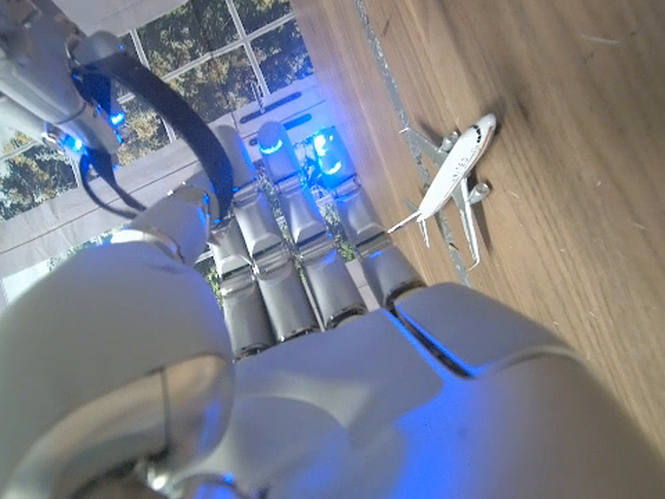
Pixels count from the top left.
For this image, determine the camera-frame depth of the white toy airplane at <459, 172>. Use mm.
226 millimeters.
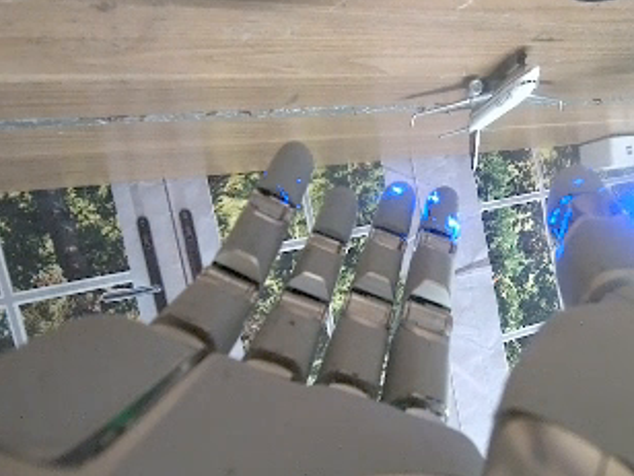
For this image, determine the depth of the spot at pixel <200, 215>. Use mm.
597 millimeters.
